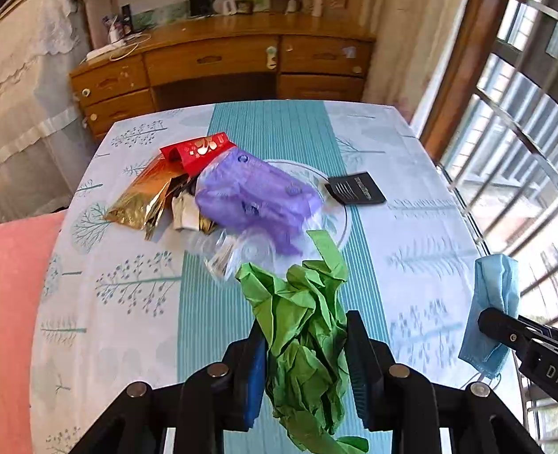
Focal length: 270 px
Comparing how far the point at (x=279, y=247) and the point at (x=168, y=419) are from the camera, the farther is the point at (x=279, y=247).
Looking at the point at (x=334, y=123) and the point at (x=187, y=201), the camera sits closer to the point at (x=187, y=201).
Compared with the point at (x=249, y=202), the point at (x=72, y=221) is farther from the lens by 2.4 in.
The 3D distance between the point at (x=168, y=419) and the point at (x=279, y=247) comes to 9.9 in.
